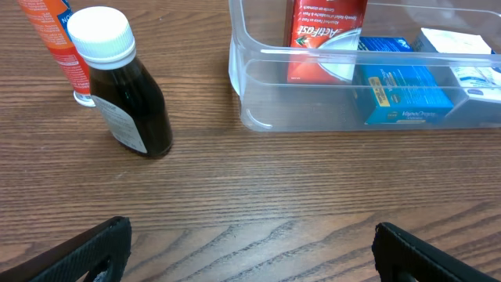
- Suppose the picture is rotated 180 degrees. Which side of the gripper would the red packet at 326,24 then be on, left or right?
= left
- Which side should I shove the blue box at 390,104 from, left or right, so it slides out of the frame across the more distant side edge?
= right
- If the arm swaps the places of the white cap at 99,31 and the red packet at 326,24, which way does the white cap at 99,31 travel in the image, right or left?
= right
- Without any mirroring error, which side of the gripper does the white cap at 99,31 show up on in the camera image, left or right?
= left
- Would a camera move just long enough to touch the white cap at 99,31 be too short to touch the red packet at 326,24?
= yes
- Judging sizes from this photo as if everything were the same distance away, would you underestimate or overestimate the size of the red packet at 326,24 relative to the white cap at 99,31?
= underestimate
